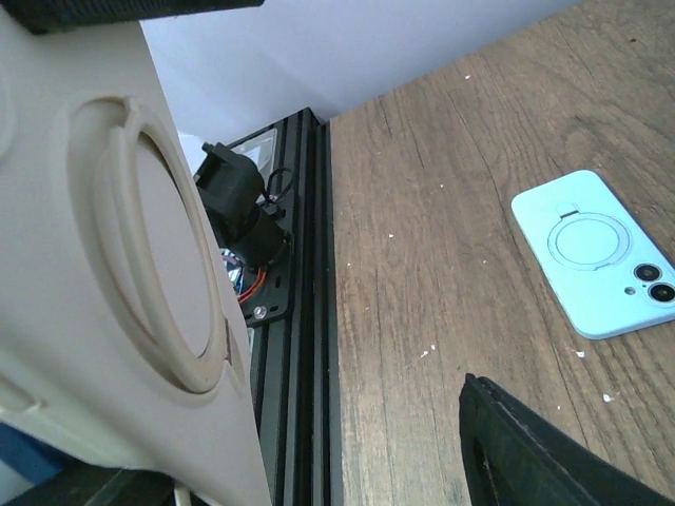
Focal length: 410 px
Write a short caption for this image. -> A phone in a light blue case lies on a wood-grain surface beside robot hardware.
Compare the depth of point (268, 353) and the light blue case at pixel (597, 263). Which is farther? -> Point (268, 353).
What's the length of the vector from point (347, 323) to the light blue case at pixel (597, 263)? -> Roughly 222 millimeters.
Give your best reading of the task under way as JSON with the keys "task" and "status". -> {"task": "possibly reaching for the phone on the wooden surface", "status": "phone not held"}
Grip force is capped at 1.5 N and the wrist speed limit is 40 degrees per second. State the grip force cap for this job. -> The grip force cap is 1.5 N.
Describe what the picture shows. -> A tilted view shows a wood-grain surface with a light blue phone lying on it, a large off-white plastic part on the left, black rails and a motor-like device behind it, and a dark gripper finger at the bottom.
